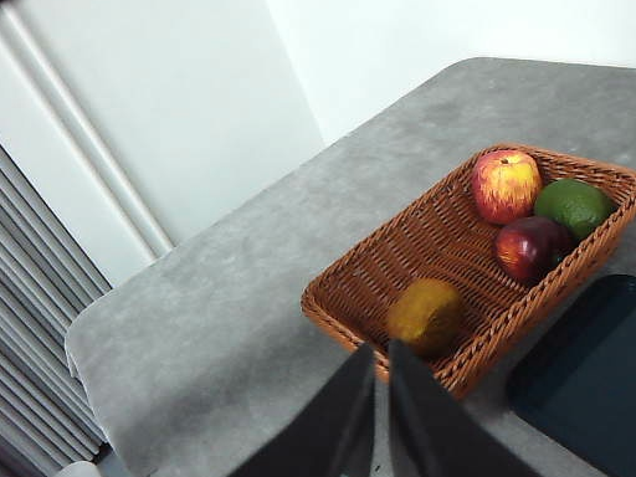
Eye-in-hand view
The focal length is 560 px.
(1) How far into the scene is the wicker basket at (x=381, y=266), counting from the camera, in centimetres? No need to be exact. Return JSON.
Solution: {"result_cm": 56}
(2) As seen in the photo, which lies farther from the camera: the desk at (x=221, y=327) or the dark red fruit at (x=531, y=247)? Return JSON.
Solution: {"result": "desk"}
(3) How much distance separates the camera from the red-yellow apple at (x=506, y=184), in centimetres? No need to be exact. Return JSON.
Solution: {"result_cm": 54}
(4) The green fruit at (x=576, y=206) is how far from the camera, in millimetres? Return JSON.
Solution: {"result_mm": 490}
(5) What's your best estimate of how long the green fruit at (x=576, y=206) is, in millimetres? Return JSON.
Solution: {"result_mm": 64}
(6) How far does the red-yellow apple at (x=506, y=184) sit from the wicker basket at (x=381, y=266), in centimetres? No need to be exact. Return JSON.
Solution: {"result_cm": 15}
